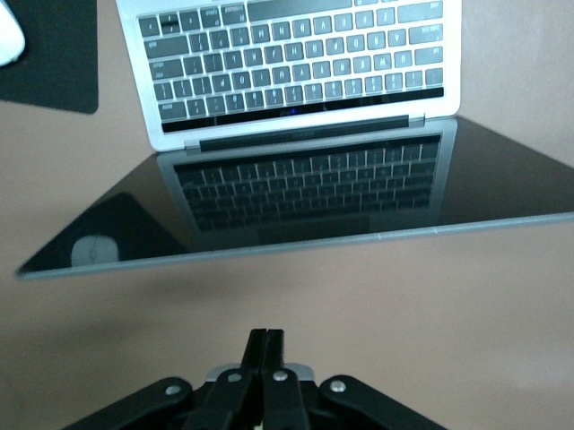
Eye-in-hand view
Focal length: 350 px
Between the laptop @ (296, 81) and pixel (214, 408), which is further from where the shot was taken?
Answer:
Probably the laptop @ (296, 81).
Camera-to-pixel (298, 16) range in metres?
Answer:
0.308 m or so.
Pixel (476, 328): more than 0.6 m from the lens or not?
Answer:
nope
